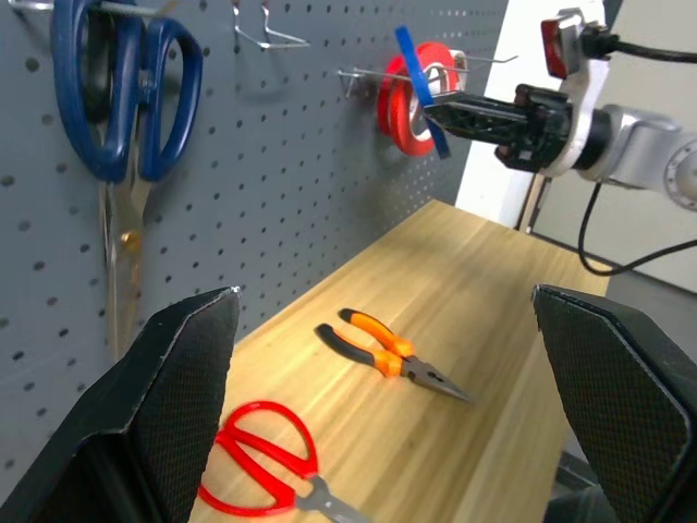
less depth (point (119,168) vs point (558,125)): Point (119,168)
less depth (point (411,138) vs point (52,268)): Point (52,268)
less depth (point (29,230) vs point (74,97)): Point (74,97)
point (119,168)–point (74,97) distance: 3 cm
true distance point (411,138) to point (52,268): 34 cm
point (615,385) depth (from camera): 7 cm
